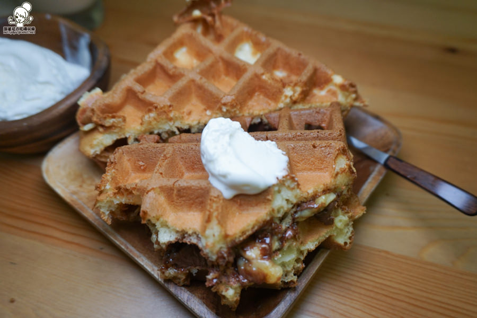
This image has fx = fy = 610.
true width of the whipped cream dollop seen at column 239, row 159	41 millimeters
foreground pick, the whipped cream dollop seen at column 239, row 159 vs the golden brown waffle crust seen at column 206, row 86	the whipped cream dollop
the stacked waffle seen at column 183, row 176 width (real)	147 millimeters
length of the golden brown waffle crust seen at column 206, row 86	161 millimeters
